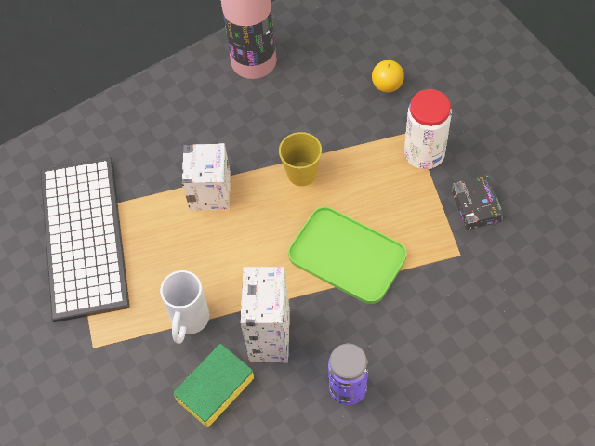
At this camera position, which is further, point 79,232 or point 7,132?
point 7,132

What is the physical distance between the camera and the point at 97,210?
178.0 centimetres

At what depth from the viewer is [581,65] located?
9.571 feet

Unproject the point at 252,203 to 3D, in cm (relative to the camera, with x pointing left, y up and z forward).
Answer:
(8.0, 3.6, 179.3)

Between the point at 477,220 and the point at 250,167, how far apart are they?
418 millimetres

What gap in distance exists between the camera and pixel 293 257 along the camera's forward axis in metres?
1.73

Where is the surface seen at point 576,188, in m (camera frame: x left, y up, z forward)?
(-0.493, 0.062, 1.782)

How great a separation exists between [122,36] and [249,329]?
5.696 ft

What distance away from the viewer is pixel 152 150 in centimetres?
185.7

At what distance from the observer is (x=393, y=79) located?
1854mm

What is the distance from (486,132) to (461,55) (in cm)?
18.0

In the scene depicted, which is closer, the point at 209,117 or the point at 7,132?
the point at 209,117

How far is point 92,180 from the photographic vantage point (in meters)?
1.81

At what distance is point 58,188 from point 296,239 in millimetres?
440

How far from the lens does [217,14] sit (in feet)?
10.05

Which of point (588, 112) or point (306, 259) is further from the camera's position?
point (588, 112)

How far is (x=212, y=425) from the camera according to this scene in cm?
160.5
